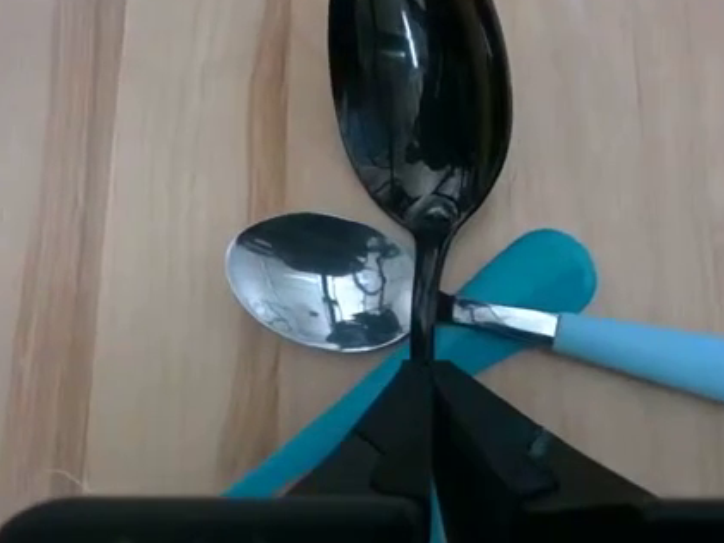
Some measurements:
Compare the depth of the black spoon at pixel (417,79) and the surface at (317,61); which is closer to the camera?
Should be the black spoon at pixel (417,79).

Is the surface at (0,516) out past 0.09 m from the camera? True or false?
true

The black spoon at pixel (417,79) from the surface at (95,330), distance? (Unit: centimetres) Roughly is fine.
10 cm

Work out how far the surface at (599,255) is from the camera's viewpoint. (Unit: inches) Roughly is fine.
Around 5 in.

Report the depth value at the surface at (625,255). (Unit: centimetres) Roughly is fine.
It's 12 cm away.

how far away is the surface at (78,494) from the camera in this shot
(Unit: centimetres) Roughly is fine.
Looks like 13 cm.

